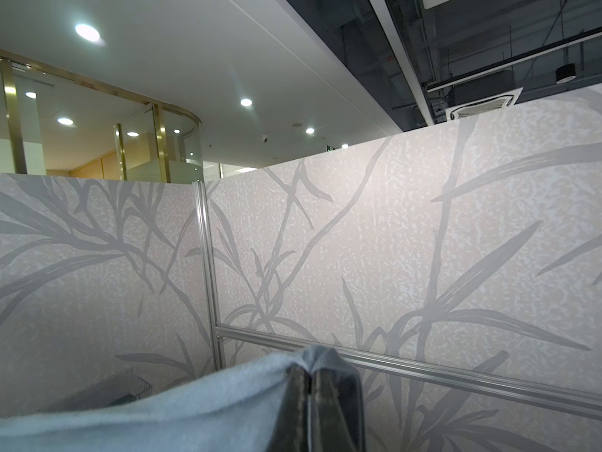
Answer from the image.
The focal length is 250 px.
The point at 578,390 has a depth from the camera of 0.49m.
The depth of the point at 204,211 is 1.01m.
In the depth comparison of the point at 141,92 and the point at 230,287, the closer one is the point at 230,287.
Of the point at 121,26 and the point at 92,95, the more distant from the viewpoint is the point at 92,95.
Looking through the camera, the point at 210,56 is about 2.03m away.
